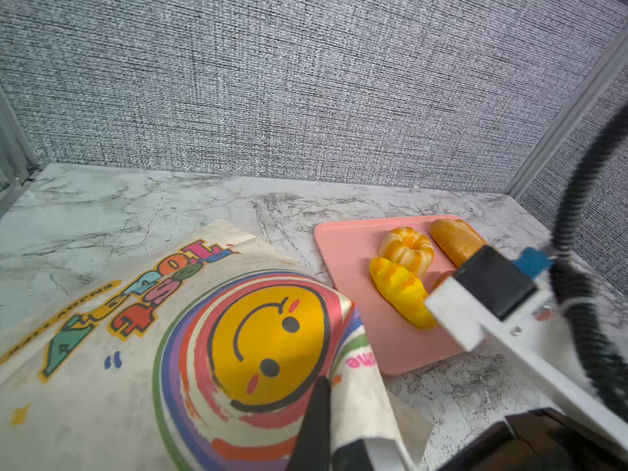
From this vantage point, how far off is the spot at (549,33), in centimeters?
Around 55.1 centimeters.
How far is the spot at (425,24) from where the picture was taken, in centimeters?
Around 49.9 centimeters.
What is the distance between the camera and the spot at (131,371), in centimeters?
Around 12.1 centimeters.
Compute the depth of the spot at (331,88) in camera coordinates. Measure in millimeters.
Around 538 millimeters.
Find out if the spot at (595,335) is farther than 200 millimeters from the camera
No.
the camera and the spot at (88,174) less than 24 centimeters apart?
No.
